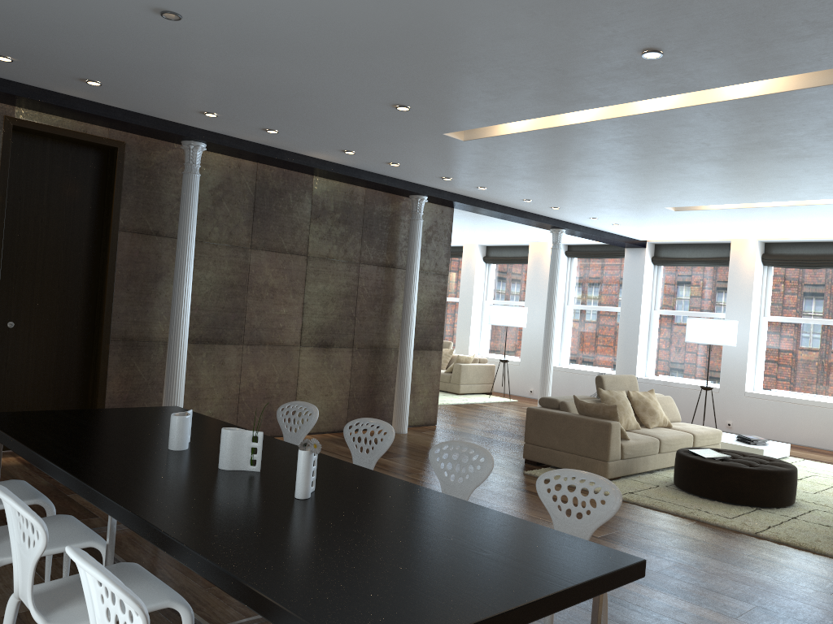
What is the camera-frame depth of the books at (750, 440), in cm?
901.4
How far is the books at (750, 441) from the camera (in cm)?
901.9
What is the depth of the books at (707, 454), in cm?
677.1
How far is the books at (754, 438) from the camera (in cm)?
901.9
